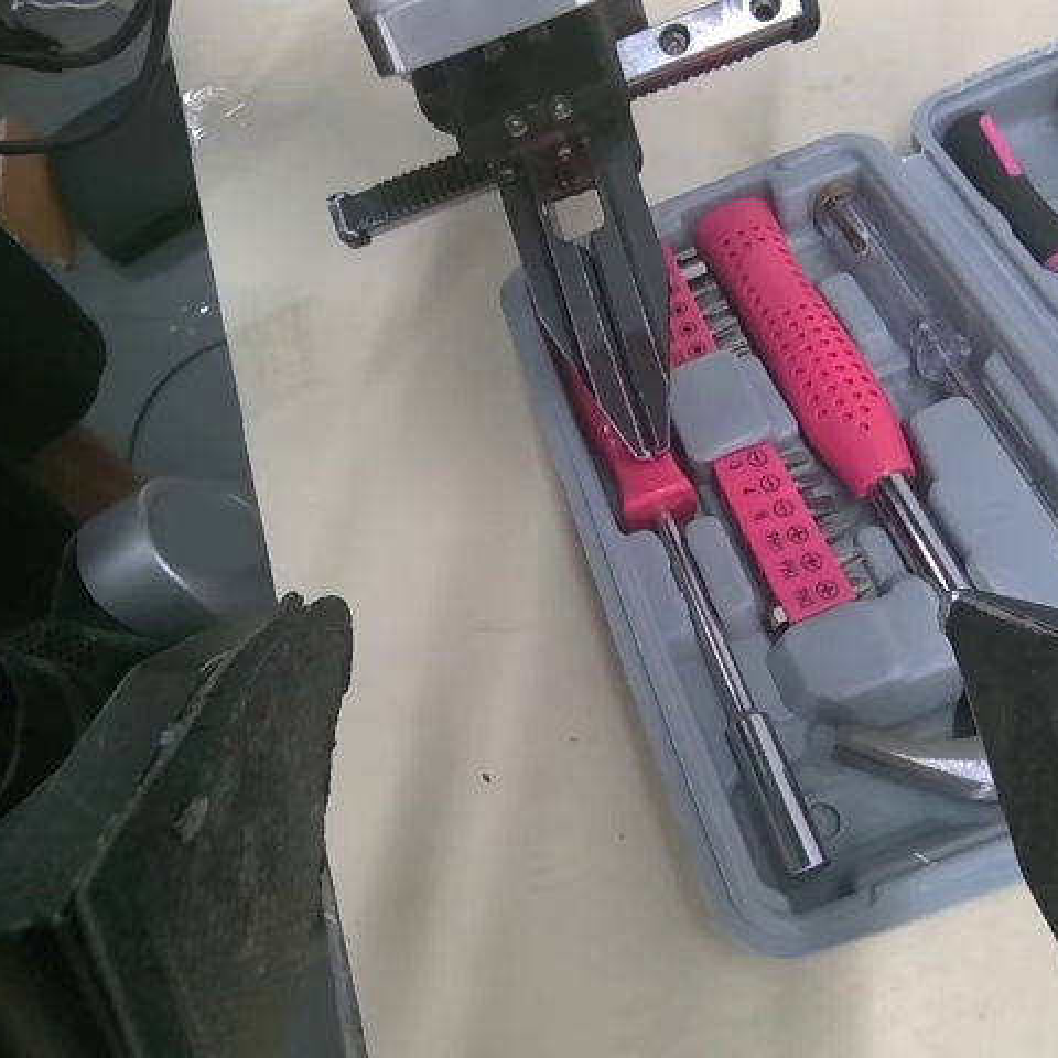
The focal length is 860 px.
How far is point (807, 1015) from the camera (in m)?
0.163
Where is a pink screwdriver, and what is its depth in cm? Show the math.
Pixel: (807, 351)
Opposite edges: (799, 422), (875, 378)
Size in the image = sqrt((875 - 799)^2 + (422 - 378)^2) = 88 px
Real size: about 2.1 cm
Depth = focal length * real size / size in the image = 860 * 2.1 / 88 = 20.5 cm
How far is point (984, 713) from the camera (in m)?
0.093
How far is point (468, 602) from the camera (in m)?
0.227
